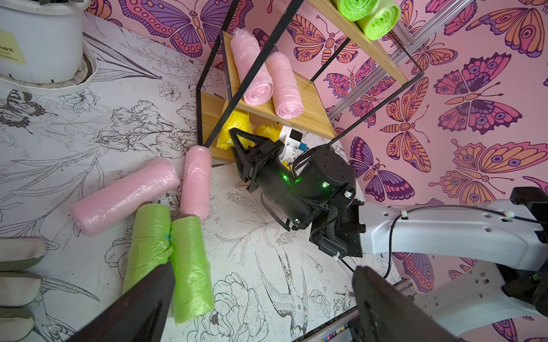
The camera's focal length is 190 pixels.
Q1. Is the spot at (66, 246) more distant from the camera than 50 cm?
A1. No

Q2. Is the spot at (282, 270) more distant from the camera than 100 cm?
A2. No

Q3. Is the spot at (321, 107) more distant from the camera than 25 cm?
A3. Yes

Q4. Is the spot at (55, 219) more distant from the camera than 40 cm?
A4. No

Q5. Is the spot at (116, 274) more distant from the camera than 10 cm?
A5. Yes

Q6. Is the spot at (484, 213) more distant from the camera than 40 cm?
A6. No

